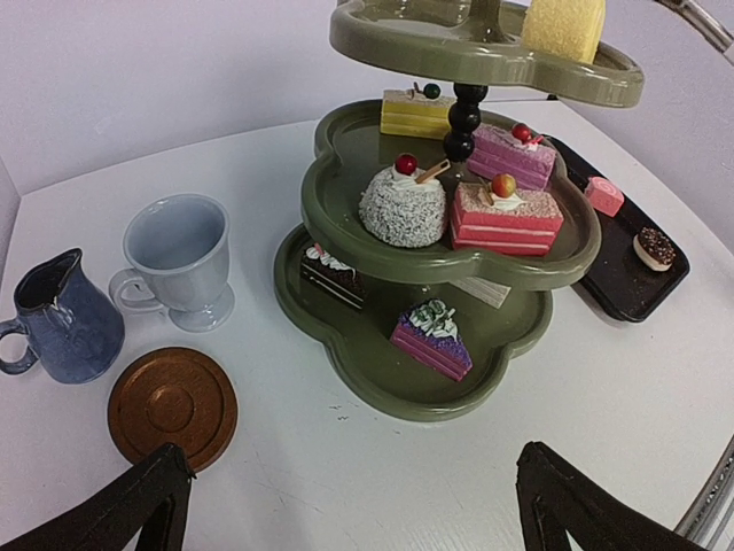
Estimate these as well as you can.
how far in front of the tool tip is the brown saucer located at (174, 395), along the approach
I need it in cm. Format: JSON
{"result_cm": 14.7}
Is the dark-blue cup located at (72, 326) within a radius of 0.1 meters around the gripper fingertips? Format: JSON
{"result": false}
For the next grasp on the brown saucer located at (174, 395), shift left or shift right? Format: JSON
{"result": "left"}
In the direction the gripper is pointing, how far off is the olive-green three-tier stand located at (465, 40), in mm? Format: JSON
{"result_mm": 105}
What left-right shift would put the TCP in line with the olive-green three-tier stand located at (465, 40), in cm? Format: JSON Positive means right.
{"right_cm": 4.5}
